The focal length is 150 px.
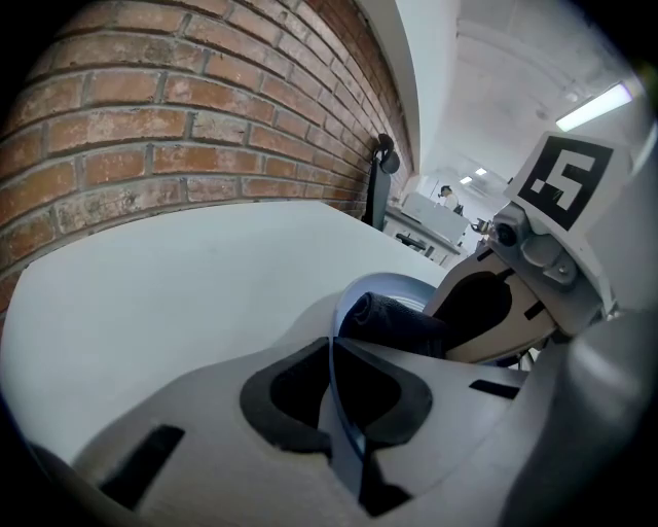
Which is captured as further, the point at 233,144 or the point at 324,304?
the point at 233,144

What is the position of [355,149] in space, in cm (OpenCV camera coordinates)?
(11.8, -50.9, 60.6)

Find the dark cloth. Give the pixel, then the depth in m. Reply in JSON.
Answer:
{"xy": [401, 321], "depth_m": 0.110}

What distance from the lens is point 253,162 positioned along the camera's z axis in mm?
301

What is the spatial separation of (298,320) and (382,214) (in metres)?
0.976

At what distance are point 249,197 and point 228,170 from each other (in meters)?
0.087

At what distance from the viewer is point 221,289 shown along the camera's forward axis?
141 millimetres

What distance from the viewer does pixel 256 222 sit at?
28.1 cm

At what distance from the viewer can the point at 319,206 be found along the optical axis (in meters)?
0.527

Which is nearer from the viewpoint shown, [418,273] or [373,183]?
[418,273]

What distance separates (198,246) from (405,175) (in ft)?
8.128

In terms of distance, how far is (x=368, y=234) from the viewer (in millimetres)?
444

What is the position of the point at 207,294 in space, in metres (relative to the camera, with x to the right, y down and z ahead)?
(-0.120, 0.032, 0.129)

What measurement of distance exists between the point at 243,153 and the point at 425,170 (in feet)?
9.594

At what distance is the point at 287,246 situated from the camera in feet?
0.818

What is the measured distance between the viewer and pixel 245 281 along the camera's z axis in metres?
0.162

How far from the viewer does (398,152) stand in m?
1.140

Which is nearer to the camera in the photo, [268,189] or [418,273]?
[418,273]
